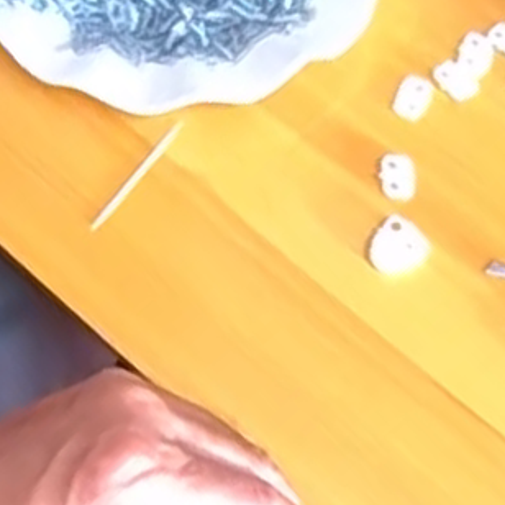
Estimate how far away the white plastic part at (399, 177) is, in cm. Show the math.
Edge pixels: (396, 152), (396, 201)
True size ≈ 2.0 cm
Apparent size = 201 - 152 = 49 px
Focal length ≈ 1070 px
Distance = focal length * true size / apparent size = 1070 * 2.0 / 49 = 43.7 cm
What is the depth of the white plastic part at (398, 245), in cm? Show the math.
Edge pixels: (366, 245), (430, 245)
True size ≈ 2.6 cm
Apparent size = 430 - 366 = 64 px
Distance = focal length * true size / apparent size = 1070 * 2.6 / 64 = 43.5 cm
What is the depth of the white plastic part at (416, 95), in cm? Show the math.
Edge pixels: (422, 76), (404, 119)
True size ≈ 2.0 cm
Apparent size = sqrt((422 - 404)^2 + (119 - 76)^2) = 47 px
Distance = focal length * true size / apparent size = 1070 * 2.0 / 47 = 45.5 cm
